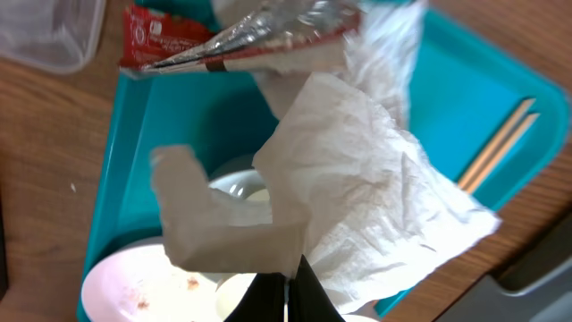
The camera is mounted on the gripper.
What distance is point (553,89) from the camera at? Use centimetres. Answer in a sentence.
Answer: It's about 19.1 centimetres away.
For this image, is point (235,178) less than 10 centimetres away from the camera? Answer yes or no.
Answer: no
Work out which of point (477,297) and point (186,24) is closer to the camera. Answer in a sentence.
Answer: Point (186,24) is closer to the camera.
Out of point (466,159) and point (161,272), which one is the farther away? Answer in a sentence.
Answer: I'd go with point (161,272).
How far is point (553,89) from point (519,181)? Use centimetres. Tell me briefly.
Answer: Best guess: 7.5 centimetres.
